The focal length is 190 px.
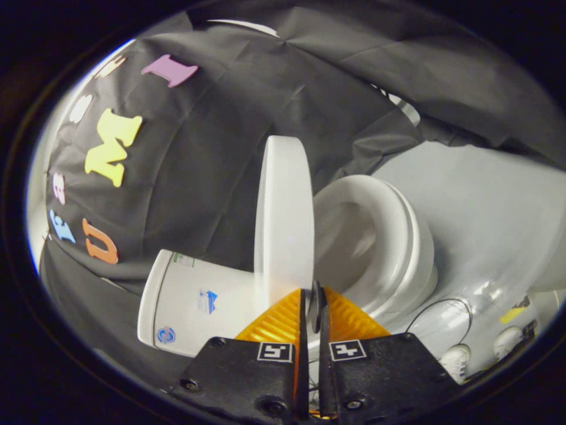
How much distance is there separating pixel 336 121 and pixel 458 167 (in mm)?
599

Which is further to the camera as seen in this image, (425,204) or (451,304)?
(425,204)

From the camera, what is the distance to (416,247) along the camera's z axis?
20.8 cm

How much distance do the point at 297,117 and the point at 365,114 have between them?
321 millimetres

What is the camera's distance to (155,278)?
0.39m

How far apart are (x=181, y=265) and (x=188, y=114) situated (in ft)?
2.44

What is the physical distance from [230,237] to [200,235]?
183mm

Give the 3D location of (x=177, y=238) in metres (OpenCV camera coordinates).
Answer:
(-0.614, 0.163, 0.965)

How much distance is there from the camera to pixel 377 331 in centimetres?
6.9

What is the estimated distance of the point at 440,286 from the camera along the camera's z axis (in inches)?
13.57

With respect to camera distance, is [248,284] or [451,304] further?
[248,284]

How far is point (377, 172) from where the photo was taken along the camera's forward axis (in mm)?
918

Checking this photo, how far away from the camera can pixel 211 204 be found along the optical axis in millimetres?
958

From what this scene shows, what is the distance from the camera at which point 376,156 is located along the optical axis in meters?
0.85

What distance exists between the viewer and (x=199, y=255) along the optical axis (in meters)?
1.07

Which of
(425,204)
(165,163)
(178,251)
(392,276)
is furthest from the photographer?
(178,251)

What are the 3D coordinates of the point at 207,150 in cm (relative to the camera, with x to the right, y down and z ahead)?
(-37.5, -33.9, 82.0)

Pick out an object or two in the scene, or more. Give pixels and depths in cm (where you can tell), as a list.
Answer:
- white seat ring (400, 231)
- person (456, 358)
- white toilet lid (283, 218)
- white tank (193, 304): 39.0 cm
- white floor (489, 200)
- thin black cable (470, 316)
